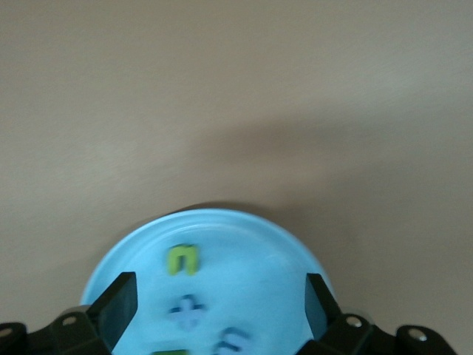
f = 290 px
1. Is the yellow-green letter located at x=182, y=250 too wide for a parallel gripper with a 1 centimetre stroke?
yes
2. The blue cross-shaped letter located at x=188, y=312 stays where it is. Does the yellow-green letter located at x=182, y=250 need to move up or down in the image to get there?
down
